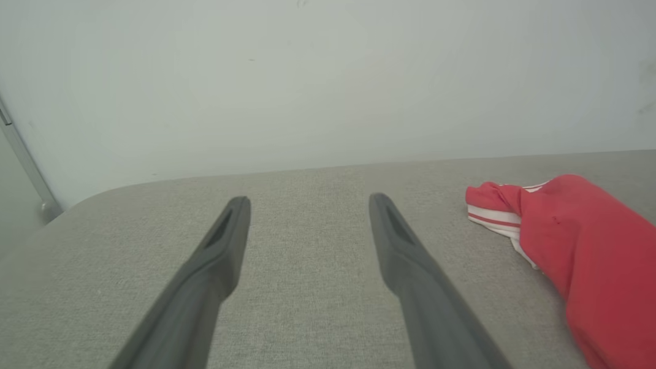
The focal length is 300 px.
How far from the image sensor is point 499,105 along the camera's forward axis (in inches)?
24.84

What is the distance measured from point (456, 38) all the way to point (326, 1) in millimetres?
257

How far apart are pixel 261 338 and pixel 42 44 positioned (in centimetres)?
72.0

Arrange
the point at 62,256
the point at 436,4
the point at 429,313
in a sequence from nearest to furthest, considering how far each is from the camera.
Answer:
1. the point at 429,313
2. the point at 62,256
3. the point at 436,4

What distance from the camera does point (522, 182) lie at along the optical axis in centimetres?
39.3

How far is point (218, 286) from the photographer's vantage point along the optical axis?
0.261ft

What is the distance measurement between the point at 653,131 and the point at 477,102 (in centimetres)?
45.0

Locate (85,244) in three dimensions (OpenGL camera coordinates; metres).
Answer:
(-0.285, -0.071, -0.342)

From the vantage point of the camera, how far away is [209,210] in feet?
1.259

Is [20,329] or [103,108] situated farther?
[103,108]

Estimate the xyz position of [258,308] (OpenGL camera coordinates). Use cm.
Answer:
(-5.7, -10.1, -24.5)

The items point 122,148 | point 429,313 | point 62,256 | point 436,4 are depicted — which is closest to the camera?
point 429,313

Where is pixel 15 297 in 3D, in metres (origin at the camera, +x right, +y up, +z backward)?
(-0.305, -0.111, -0.274)

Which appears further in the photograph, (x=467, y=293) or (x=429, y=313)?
(x=467, y=293)

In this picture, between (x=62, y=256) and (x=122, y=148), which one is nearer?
(x=62, y=256)

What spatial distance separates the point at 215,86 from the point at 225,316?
1.622 feet

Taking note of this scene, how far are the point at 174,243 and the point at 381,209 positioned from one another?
30.1 centimetres

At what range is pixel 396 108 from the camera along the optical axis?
629 mm

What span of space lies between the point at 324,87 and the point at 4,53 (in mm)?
647

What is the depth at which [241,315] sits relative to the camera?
24.0 cm

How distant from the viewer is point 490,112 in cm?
63.8

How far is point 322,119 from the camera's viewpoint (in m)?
0.636

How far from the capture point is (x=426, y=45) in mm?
575
